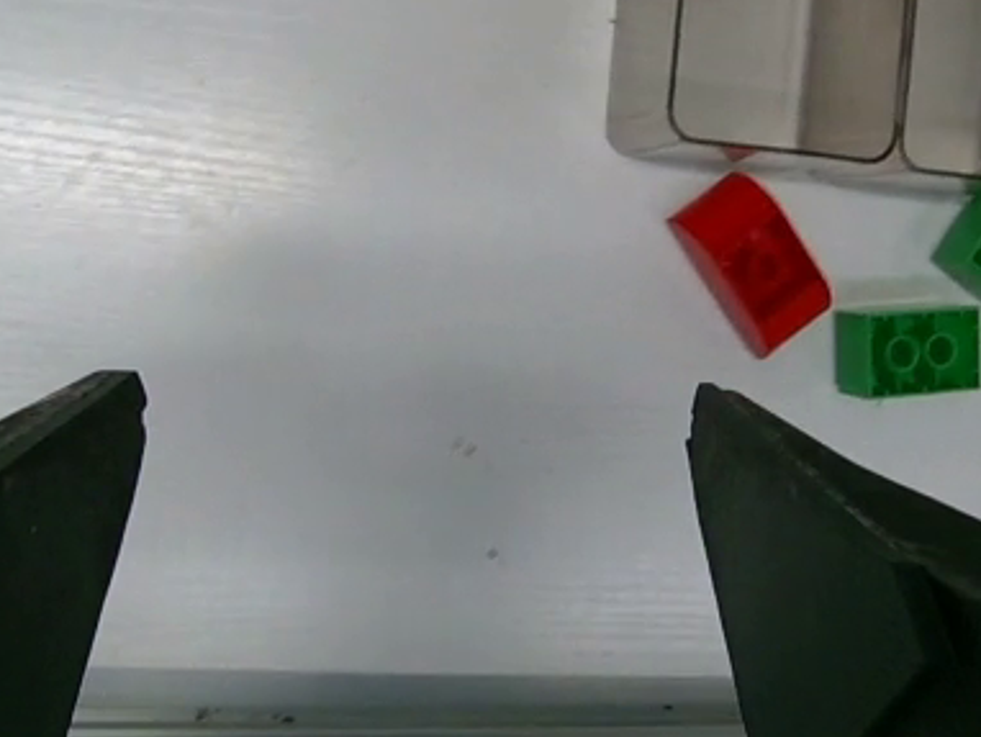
Q1. How wide is the green brick at pixel (923, 350) where the fingers would close on it?
(A) 5.3 centimeters (B) 3.2 centimeters (C) 1.9 centimeters
A1. B

Q2. How long is the red lego at pixel (735, 229) please?
(A) 5.8 centimeters (B) 4.1 centimeters
A2. A

Q3. Need to know how long the green brick at pixel (923, 350) is before moving on.
(A) 5.3 centimeters (B) 3.2 centimeters
A3. A

Q4. To grasp the red lego at pixel (735, 229), what opening width is needed?
(A) 3.5 centimeters (B) 5.9 centimeters
A4. A

